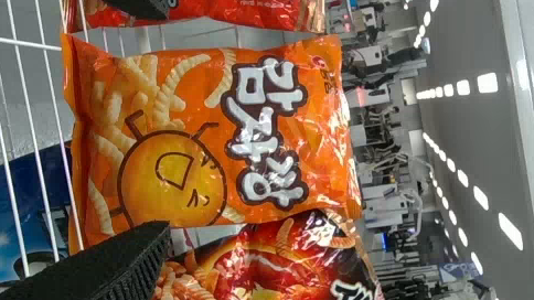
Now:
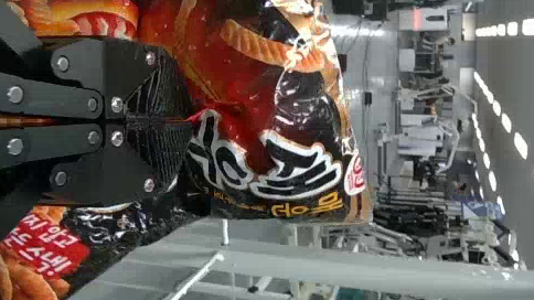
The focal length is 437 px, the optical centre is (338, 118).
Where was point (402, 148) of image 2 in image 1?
[369, 222]
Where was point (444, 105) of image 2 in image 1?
[400, 171]
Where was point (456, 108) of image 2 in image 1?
[413, 172]
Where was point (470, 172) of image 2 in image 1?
[440, 232]
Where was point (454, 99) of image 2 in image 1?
[409, 165]
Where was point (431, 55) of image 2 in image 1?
[380, 126]
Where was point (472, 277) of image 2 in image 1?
out of view
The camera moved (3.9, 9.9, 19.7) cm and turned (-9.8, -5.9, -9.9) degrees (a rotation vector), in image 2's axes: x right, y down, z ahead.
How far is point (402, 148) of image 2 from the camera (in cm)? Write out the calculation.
Match in image 1: (369, 222)
Lens distortion: small
With the camera's turn undone = (369, 222) rotated by (9.8, 5.9, 9.9) degrees = (401, 154)
Shift in y = 154 - 148 = 6 px, too small to triangulate
Depth: about 613.0 cm
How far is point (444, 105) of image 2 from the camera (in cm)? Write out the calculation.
Match in image 1: (400, 171)
Lens distortion: small
With the camera's turn undone = (400, 171) rotated by (9.8, 5.9, 9.9) degrees = (442, 110)
Shift in y = 110 - 105 = 5 px, too small to triangulate
Depth: about 620.7 cm
